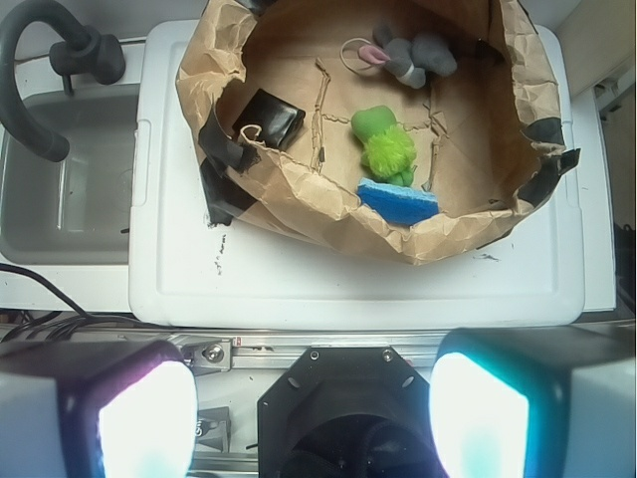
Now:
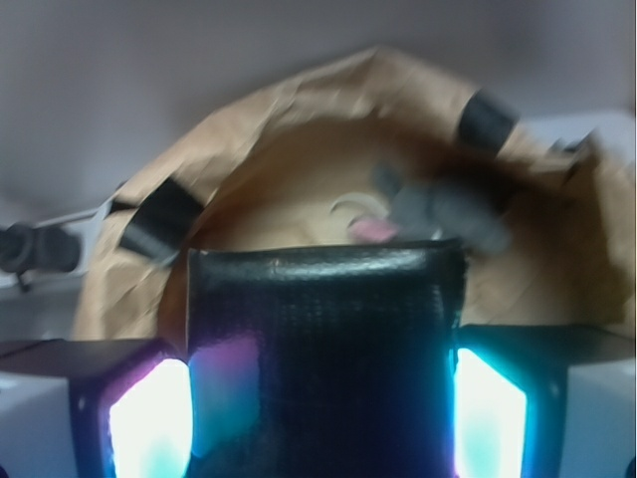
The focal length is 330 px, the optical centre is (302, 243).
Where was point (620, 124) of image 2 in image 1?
[542, 35]
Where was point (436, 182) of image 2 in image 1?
[416, 36]
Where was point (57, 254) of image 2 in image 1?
[112, 57]
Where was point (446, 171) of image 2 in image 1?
[424, 31]
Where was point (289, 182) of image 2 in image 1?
[314, 25]
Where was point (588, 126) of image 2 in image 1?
hidden
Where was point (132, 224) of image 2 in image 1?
out of view
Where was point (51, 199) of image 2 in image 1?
[115, 15]
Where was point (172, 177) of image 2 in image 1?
out of view
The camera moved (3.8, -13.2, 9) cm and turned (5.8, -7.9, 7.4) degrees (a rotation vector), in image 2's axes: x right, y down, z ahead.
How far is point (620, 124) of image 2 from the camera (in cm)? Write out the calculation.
Same point in image 1: (542, 35)
Lens distortion: too large to triangulate
Estimated depth ≈ 20.0 cm
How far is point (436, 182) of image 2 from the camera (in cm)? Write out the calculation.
Same point in image 1: (416, 36)
Lens distortion: too large to triangulate
Estimated depth ≈ 19.2 cm
